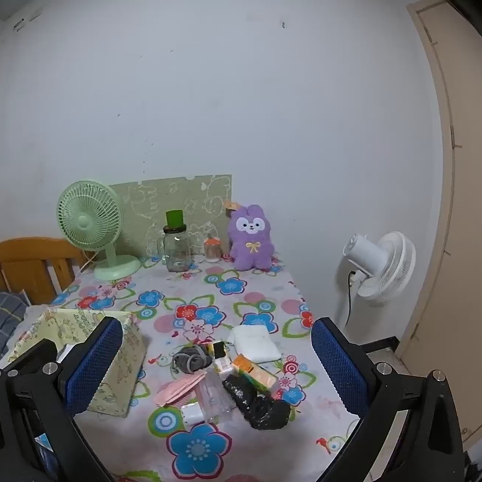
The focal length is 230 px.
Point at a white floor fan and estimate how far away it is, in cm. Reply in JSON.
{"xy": [380, 266], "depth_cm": 62.9}
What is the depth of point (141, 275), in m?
0.696
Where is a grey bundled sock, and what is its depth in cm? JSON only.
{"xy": [191, 357], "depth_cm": 32.3}
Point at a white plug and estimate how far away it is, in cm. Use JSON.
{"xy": [192, 413], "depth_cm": 25.5}
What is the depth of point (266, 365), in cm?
35.2
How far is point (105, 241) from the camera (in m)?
0.607
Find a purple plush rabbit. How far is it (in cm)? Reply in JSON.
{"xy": [251, 238], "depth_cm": 68.2}
